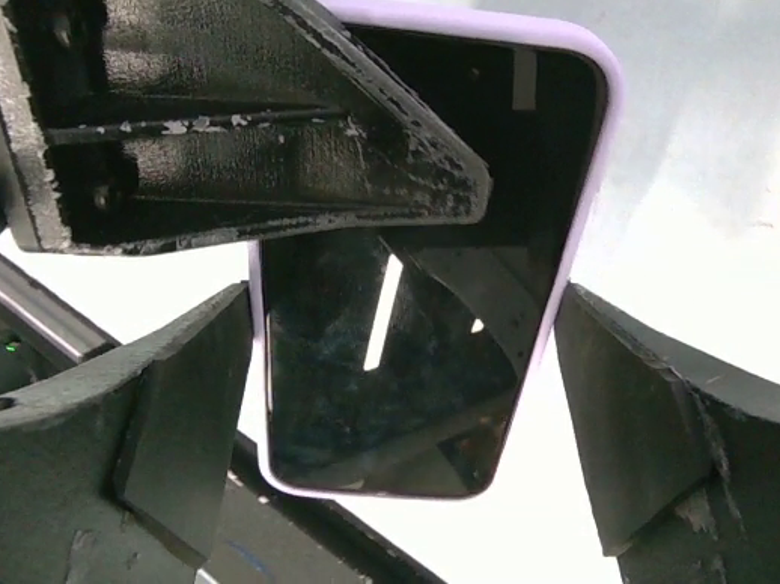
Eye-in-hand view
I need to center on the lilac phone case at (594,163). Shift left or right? right
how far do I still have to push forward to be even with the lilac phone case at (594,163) approximately 0.6 cm
